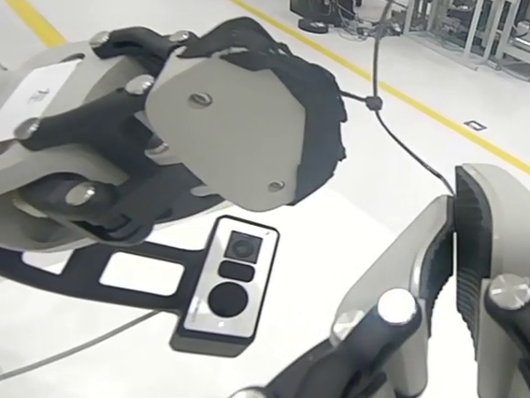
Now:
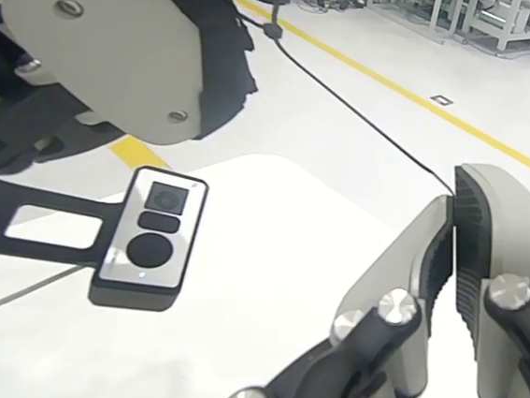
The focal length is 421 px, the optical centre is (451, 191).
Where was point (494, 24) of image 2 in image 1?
[527, 51]
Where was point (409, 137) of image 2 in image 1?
[443, 162]
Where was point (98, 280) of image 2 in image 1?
[182, 329]
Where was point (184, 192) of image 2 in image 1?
[259, 240]
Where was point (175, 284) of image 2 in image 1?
[249, 334]
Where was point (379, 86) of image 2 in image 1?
[413, 111]
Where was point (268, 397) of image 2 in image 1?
on the gripper
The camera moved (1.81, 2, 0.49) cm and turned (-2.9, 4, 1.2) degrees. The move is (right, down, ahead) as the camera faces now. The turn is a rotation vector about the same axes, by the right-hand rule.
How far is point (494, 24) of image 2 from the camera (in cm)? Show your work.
Same point in image 1: (527, 51)
Lens distortion: small
Corrected for the turn = (527, 51) rotated by (2.9, -4, -1.2) degrees = (495, 27)
Parallax in y = 27 - 24 = 3 px, too small to triangulate
Estimated depth ≈ 388.3 cm
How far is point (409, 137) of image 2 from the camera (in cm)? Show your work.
Same point in image 1: (443, 162)
Lens distortion: small
Corrected for the turn = (443, 162) rotated by (2.9, -4, -1.2) degrees = (413, 141)
Parallax in x = 413 - 409 = 4 px, too small to triangulate
Estimated depth ≈ 219.4 cm
